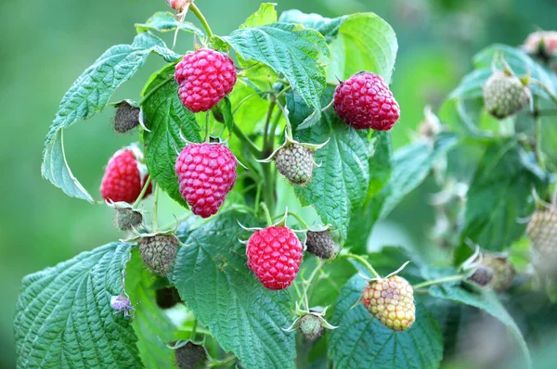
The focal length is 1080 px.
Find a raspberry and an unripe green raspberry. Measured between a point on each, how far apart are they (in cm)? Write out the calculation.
Raspberry: at (205, 176), depth ≈ 31.5 cm
Unripe green raspberry: at (391, 302), depth ≈ 33.7 cm
Difference across the image ≈ 6.9 cm
Depth difference = 33.7 − 31.5 = 2.2 cm
Straight-line distance = √(difference across the image² + depth difference²) = √(6.9² + 2.2²) = 7.2 cm
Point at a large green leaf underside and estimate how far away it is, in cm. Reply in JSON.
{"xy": [93, 103], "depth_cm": 32.6}
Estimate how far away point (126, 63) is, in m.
0.333
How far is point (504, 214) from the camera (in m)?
0.422
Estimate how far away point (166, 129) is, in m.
0.332
